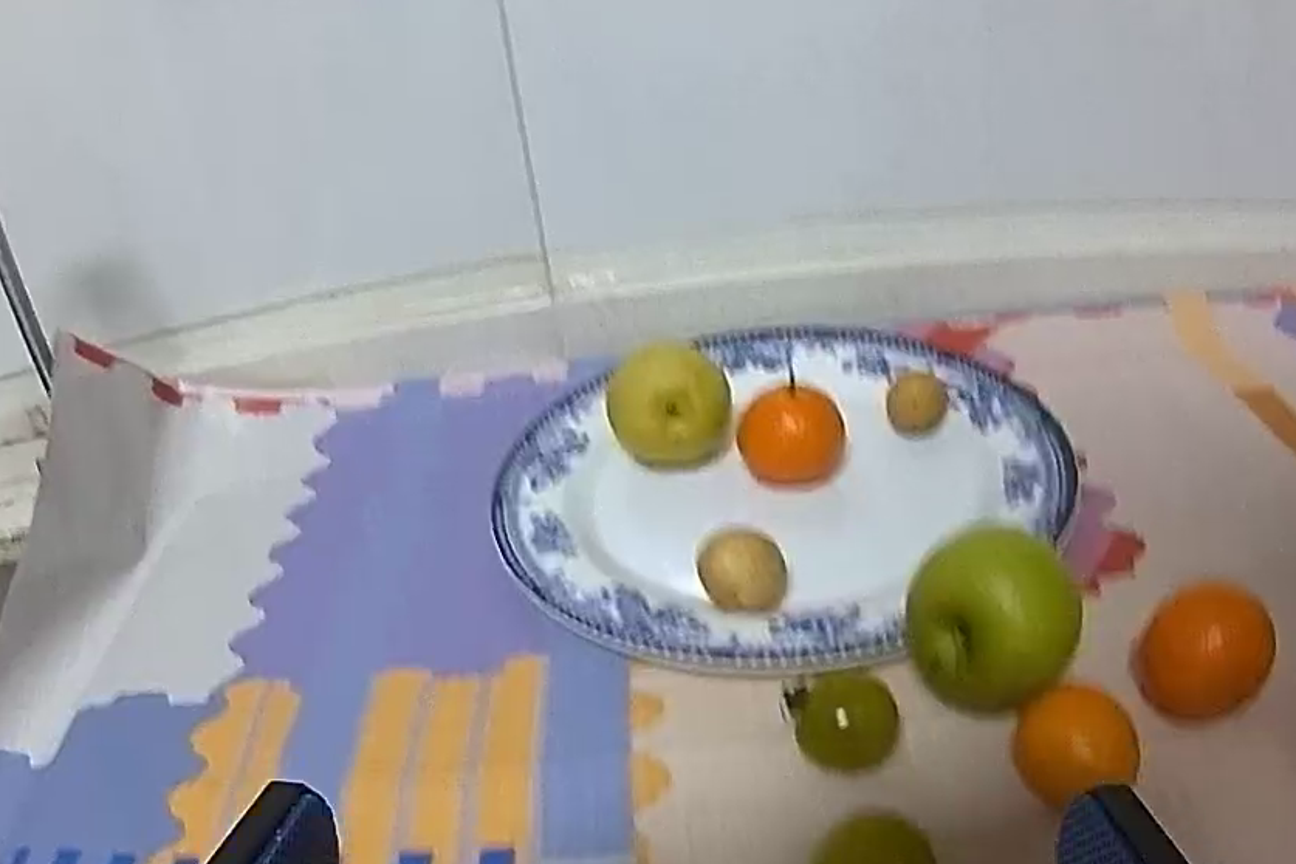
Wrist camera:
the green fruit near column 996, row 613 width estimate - 4.8cm
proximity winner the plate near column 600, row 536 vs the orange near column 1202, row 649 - the orange
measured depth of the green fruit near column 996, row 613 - 23.2cm
